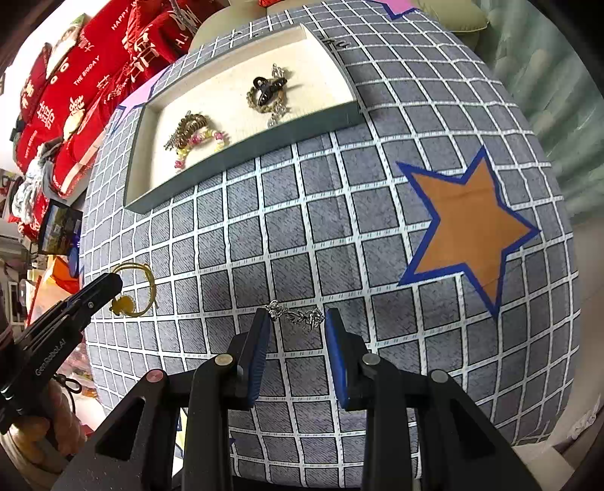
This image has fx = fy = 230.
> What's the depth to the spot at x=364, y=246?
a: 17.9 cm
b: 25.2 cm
a
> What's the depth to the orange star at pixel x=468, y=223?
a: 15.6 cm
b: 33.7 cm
a
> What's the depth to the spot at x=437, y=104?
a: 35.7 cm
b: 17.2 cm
b
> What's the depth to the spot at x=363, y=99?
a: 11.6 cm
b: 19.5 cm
b
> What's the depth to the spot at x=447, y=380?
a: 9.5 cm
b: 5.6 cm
b
